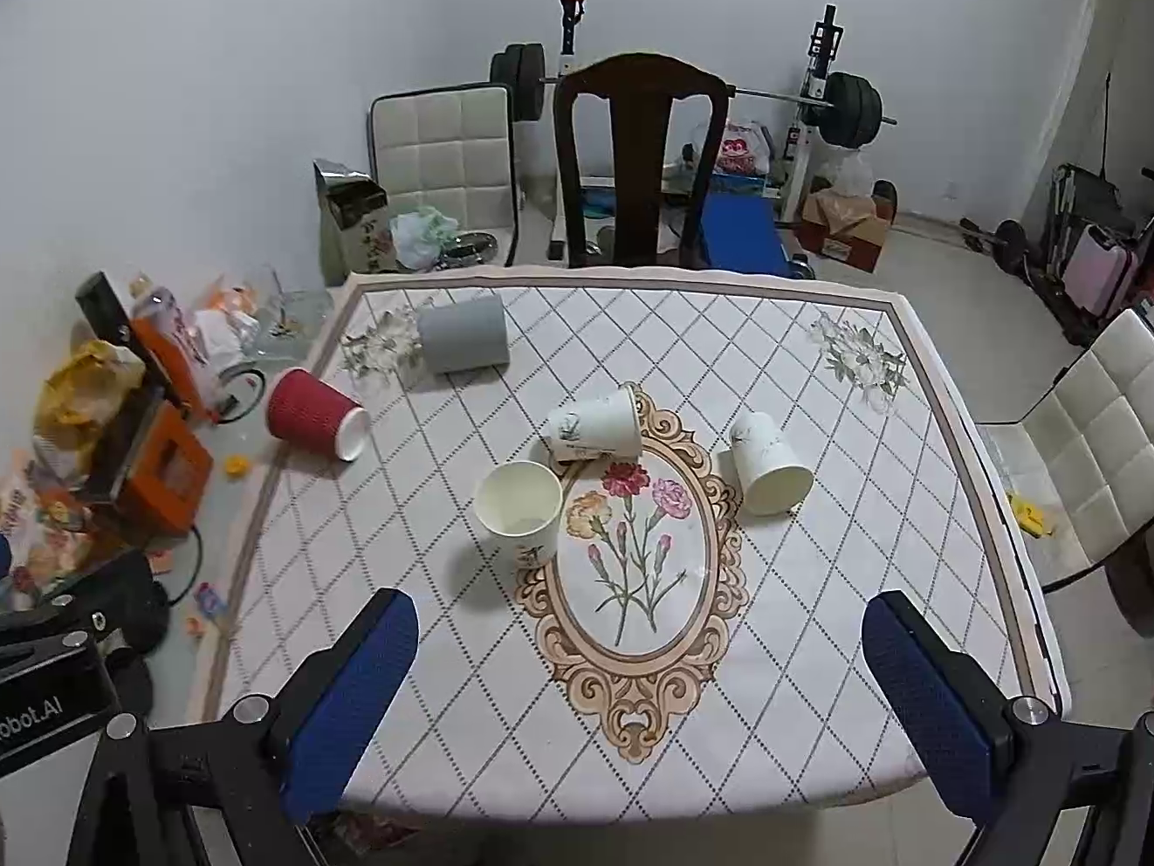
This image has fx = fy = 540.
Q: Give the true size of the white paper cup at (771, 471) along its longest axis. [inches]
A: 4.1 in
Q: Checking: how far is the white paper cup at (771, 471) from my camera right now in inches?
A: 19.4 in
